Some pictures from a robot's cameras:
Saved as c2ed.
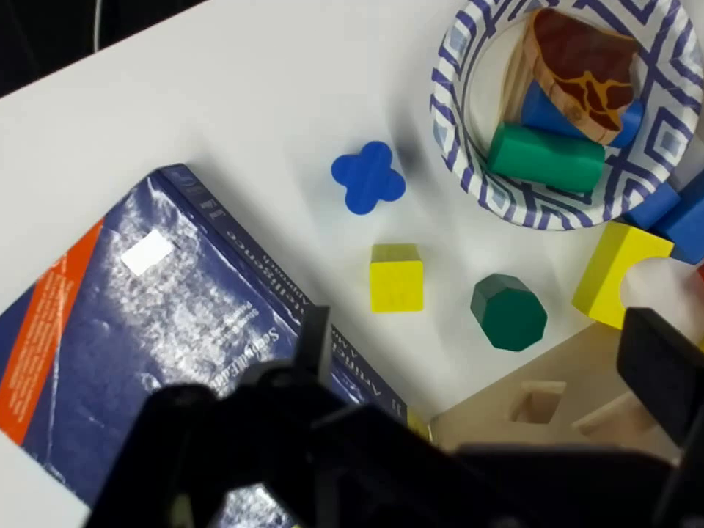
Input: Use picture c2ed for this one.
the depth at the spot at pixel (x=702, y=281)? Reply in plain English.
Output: Around 35.2 centimetres.
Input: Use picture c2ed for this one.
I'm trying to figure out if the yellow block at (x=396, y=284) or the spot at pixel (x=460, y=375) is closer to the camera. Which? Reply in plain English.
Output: Closer: the yellow block at (x=396, y=284)
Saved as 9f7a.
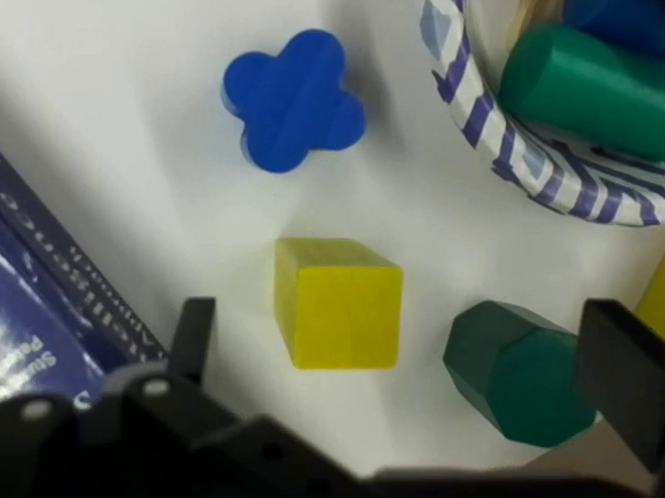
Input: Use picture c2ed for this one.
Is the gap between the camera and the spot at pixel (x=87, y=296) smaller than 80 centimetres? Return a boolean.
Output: true
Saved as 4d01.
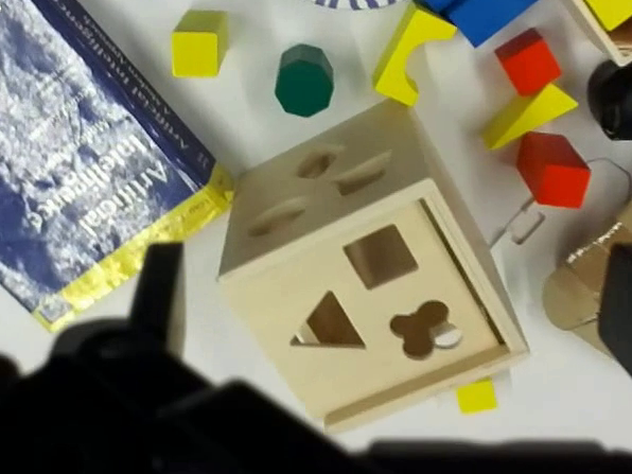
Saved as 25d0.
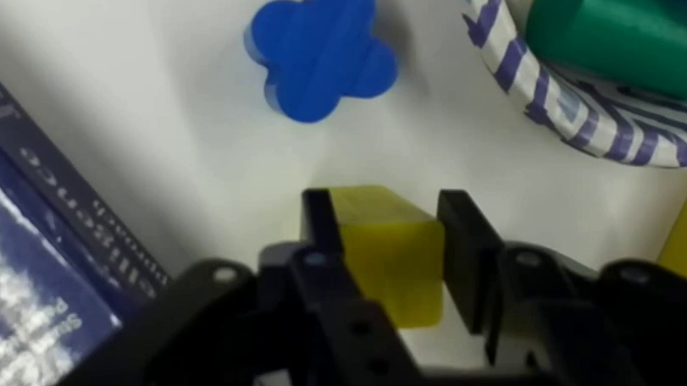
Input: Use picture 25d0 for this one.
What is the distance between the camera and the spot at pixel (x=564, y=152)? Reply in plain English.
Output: Around 24.3 centimetres.
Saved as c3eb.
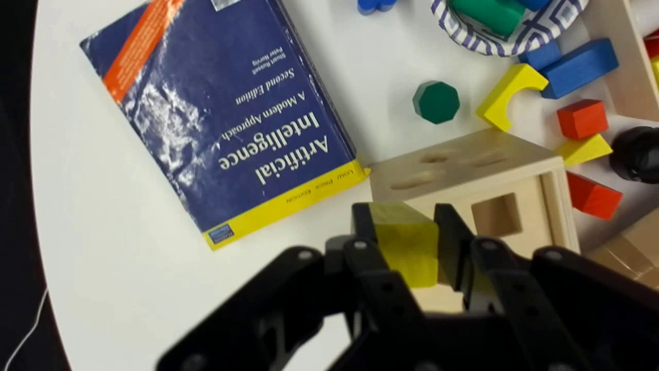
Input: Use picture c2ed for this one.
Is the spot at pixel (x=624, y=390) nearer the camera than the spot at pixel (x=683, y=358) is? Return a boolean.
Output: false
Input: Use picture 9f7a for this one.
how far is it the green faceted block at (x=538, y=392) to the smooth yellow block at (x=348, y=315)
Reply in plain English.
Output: 7.2 centimetres or so.
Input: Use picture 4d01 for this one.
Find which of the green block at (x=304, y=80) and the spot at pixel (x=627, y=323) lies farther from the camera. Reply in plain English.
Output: The green block at (x=304, y=80), by depth.
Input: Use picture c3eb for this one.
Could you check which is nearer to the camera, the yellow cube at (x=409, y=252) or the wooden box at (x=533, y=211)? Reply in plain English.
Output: The yellow cube, by the look of it.
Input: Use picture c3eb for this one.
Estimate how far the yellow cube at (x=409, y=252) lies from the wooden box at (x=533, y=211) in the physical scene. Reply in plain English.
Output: approx 18.2 centimetres
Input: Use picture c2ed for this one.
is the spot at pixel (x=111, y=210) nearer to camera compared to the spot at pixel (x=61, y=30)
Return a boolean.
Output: true
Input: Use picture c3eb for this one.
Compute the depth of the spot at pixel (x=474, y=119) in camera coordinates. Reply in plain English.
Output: 40.8 centimetres, roughly.
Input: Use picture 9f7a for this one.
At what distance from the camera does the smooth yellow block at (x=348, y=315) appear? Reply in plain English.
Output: I'd say 19.6 centimetres.
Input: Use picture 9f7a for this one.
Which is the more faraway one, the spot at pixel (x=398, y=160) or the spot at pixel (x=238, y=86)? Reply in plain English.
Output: That's the spot at pixel (x=398, y=160).
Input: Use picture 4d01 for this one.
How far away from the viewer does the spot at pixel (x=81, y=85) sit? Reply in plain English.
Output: Roughly 50.7 centimetres.
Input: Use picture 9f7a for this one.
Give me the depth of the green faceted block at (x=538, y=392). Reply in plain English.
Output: It's 22.3 centimetres away.
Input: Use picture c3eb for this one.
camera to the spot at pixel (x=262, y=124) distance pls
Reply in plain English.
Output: About 37.4 centimetres.
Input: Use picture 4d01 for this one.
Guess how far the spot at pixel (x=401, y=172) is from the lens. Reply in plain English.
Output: 45.4 centimetres or so.
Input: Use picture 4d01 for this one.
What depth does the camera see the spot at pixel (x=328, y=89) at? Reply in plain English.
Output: It's roughly 51.5 centimetres from the lens.
